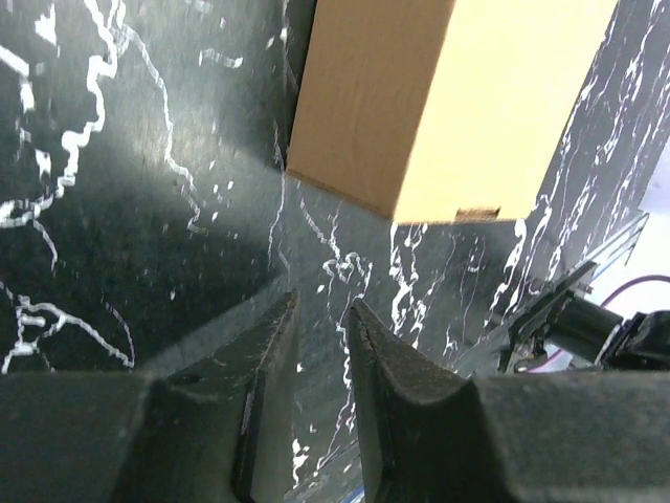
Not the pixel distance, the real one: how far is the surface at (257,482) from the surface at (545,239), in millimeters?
359
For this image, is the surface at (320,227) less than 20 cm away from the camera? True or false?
True.
